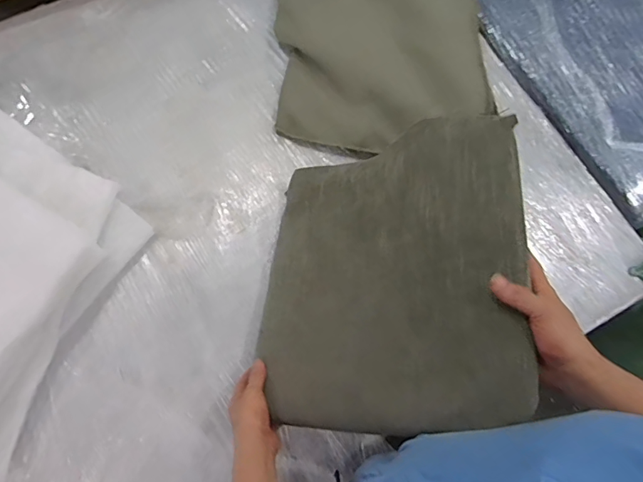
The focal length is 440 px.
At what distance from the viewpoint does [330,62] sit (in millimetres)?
947

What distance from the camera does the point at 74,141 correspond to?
0.891 metres

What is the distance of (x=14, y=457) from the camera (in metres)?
0.722

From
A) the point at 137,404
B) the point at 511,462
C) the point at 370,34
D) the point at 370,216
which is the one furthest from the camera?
the point at 370,34

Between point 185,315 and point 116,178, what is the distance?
31.7cm

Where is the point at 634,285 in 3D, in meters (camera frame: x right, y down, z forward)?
(0.608, 0.087, 0.852)

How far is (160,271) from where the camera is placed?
2.723ft

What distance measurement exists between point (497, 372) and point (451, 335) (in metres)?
0.062

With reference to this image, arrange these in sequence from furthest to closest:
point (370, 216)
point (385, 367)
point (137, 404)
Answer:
point (137, 404) → point (370, 216) → point (385, 367)

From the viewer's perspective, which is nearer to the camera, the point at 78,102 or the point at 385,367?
the point at 385,367

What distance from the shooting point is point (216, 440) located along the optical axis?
0.746 meters

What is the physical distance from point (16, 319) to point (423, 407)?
68.6 centimetres

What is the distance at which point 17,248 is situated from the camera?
2.567 feet

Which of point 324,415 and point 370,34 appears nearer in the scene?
point 324,415

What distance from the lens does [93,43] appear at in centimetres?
97.3

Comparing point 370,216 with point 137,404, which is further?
point 137,404

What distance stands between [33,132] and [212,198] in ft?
1.259

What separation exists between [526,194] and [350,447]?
604mm

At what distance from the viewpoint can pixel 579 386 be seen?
45.3cm

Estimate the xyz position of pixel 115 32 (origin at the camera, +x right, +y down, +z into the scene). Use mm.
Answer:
(-462, -469, 984)

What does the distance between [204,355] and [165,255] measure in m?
0.206

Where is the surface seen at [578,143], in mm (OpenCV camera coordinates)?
(552, -209, 942)

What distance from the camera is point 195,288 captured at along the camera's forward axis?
2.702ft
